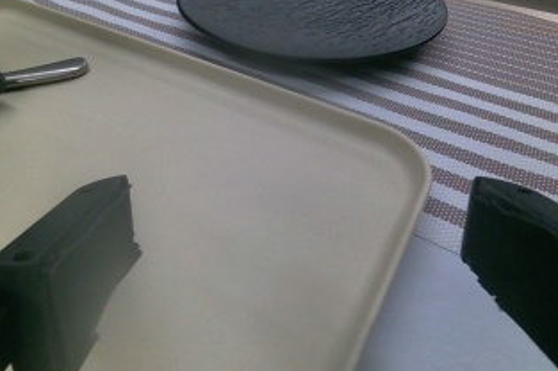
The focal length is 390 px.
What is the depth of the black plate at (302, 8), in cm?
29.3
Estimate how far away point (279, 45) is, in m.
0.266
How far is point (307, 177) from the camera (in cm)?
18.7
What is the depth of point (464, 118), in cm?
22.4
